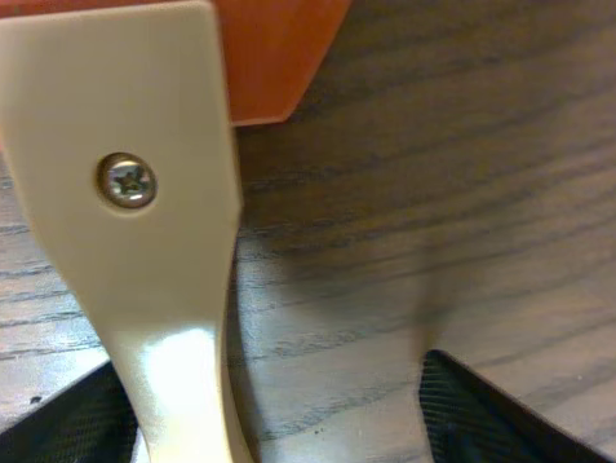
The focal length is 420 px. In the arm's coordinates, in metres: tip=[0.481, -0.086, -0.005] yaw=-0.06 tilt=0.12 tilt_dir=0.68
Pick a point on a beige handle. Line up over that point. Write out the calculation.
Beige handle: at (100, 79)
Where the gripper would land: (276, 370)
Error right in the image ≈ -0.024 m
Error up in the image ≈ 0.065 m
Image right, in the arm's axes = (cos(yaw), sin(yaw)) = (cos(-0.06), sin(-0.06)) = (0.998, -0.060)
Image up, in the arm's axes = (-sin(yaw), cos(yaw)) = (0.060, 0.998)
Move = error right × image right + error up × image up = -0.024 × (0.998, -0.060) + 0.065 × (0.060, 0.998) = (-0.020, 0.066) m
Goal = tip + move = (0.481, -0.086) + (-0.020, 0.066) = (0.461, -0.020) m
Length of the move = √((-0.020)² + 0.066²) = 0.069 m
Lined up before moving (within 0.02 m)? 0.069 ≥ 0.02, so no
